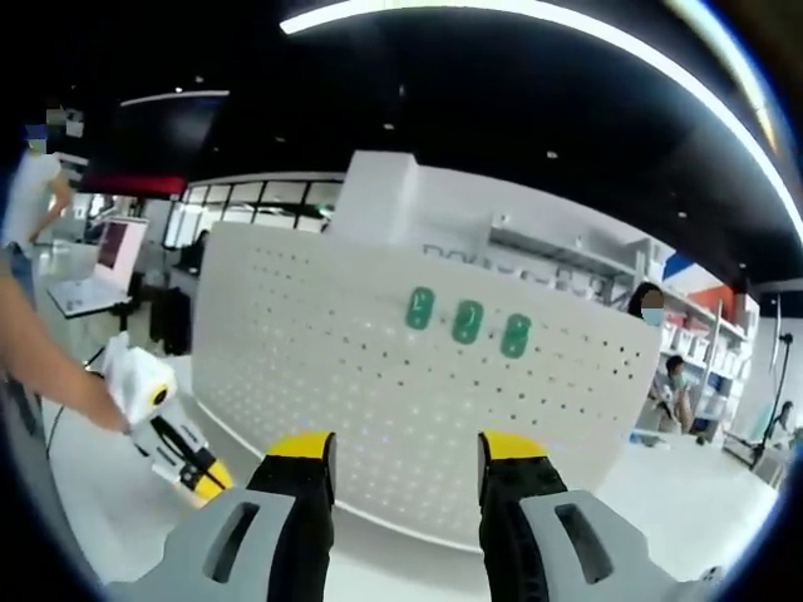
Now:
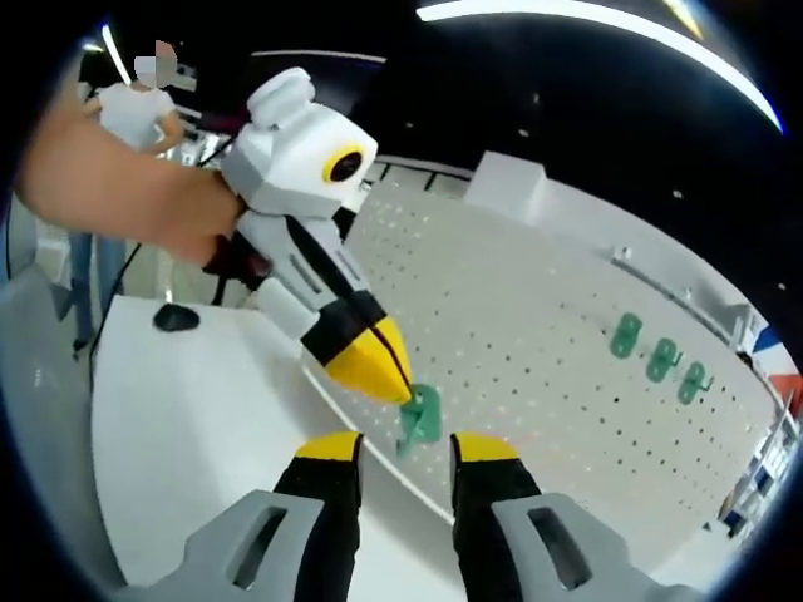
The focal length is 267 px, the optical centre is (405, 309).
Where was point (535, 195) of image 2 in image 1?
[407, 185]
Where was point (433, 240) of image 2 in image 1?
[254, 266]
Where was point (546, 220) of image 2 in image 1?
[421, 205]
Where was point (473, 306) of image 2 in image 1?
[289, 316]
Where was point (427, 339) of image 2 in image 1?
[265, 352]
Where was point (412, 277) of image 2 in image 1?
[245, 302]
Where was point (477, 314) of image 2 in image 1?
[293, 322]
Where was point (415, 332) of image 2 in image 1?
[257, 349]
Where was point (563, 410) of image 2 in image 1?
[383, 388]
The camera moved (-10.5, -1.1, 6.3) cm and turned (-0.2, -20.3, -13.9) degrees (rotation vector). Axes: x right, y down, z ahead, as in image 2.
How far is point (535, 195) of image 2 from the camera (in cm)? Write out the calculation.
In image 1: (407, 185)
Lens distortion: too large to triangulate
Estimated depth: about 234.4 cm
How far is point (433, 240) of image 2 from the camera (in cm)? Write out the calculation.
In image 1: (254, 266)
Lens distortion: too large to triangulate
Estimated depth: about 33.4 cm
